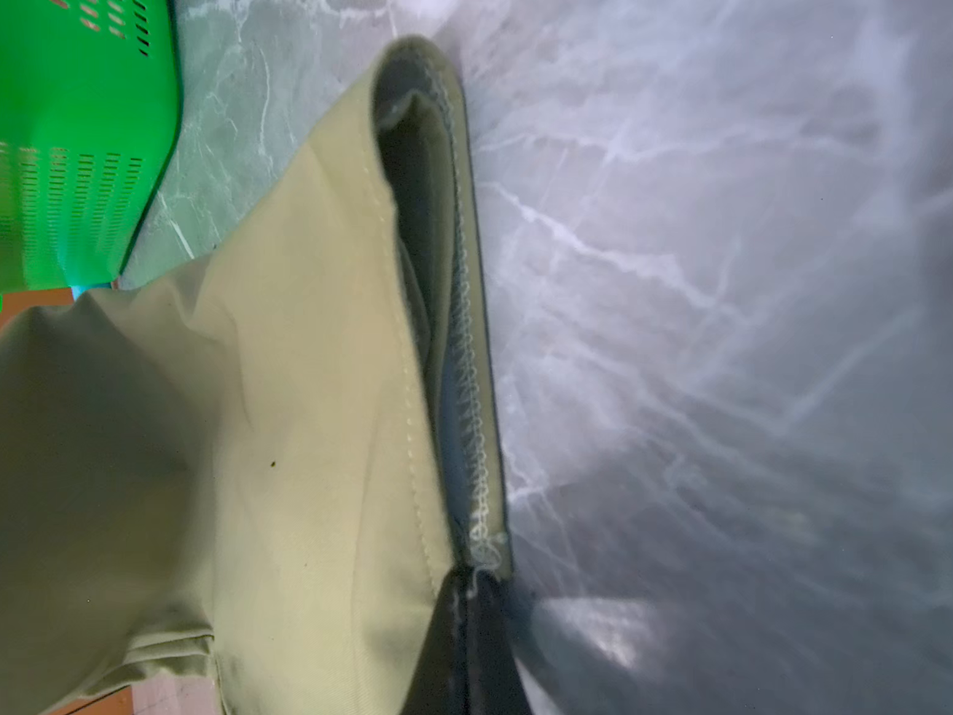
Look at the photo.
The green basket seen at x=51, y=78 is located 11.7in from the end effector's fingertips.
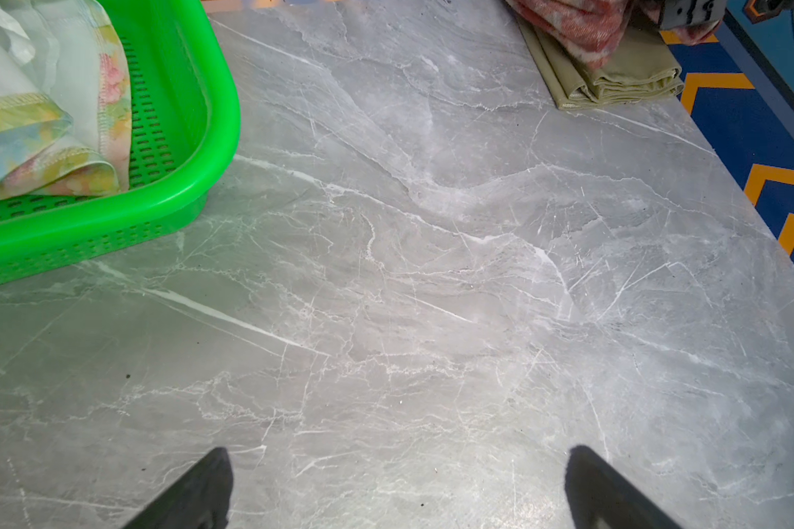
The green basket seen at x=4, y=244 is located 7.4in from the end effector's fingertips.
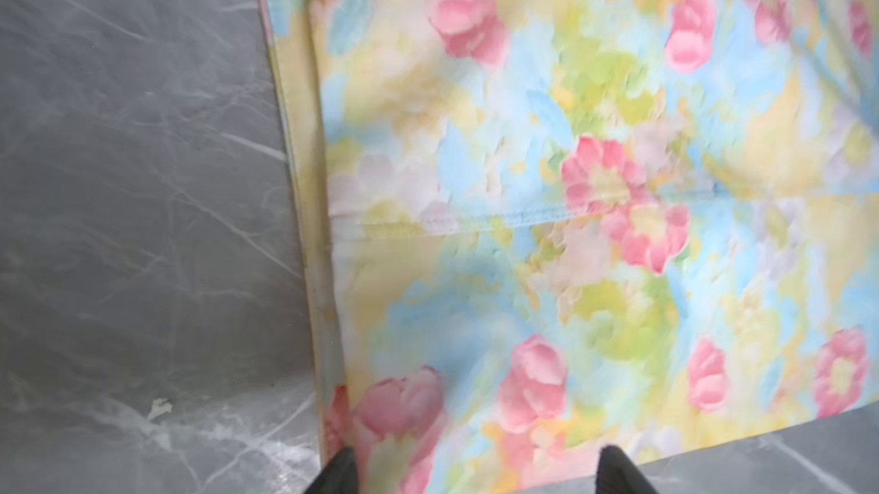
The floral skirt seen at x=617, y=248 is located 4.1in from the end effector's fingertips.
